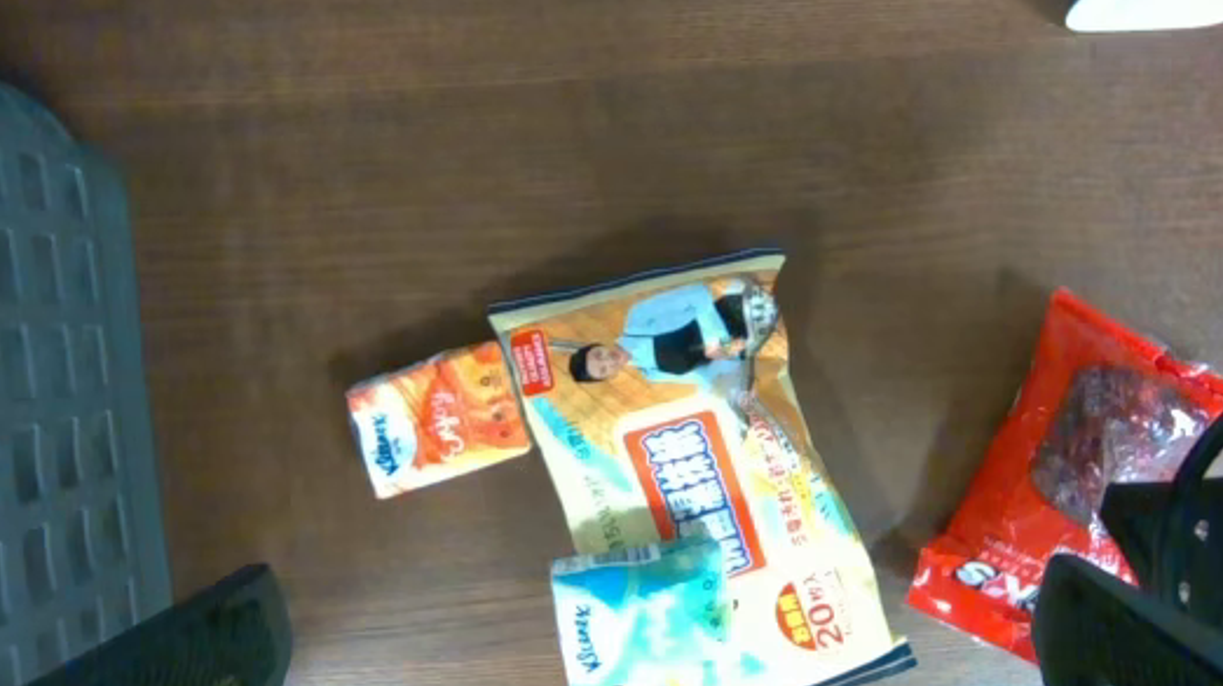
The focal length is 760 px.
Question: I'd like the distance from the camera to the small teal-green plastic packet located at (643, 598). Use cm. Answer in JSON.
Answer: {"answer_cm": 31.6}

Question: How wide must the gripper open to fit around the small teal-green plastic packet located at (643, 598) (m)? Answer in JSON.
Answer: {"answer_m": 0.052}

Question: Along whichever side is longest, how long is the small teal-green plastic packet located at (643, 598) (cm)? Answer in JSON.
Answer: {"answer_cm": 7.3}

